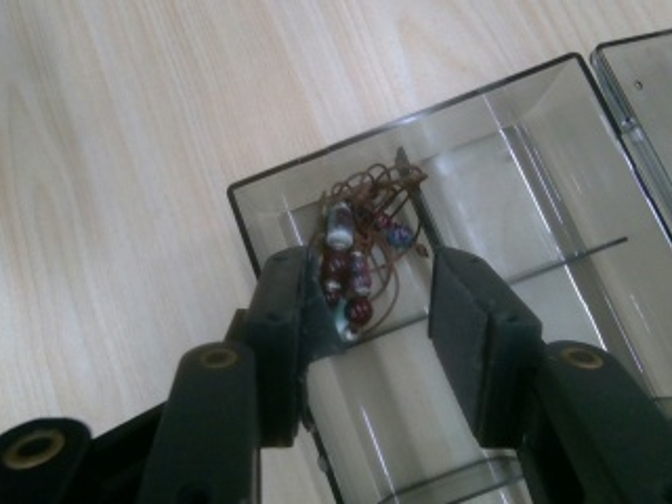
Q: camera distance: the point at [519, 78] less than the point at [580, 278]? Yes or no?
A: Yes.
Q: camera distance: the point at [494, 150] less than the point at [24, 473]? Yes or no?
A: No.
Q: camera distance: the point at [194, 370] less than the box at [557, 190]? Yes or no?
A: Yes.
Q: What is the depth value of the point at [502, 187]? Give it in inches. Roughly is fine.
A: 7 in.
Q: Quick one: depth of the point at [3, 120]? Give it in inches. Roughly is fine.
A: 8 in.
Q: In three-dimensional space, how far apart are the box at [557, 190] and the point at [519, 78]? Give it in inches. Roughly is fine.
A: 2 in.
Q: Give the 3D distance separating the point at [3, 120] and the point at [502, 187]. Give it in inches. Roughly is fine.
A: 9 in.
